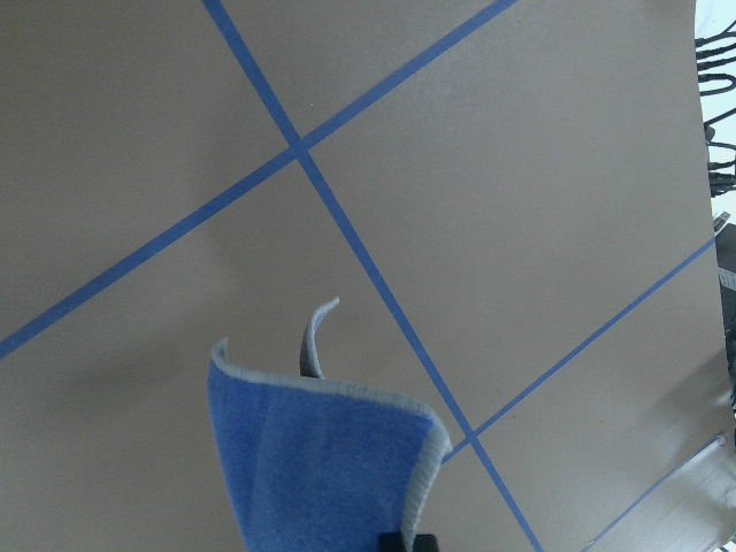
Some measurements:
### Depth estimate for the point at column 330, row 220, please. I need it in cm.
43.4

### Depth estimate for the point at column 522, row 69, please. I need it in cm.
45.9

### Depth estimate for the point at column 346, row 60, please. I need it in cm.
39.1

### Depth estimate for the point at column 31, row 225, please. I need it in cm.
34.2

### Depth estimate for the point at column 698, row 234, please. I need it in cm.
66.0

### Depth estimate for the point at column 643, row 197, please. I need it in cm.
58.9

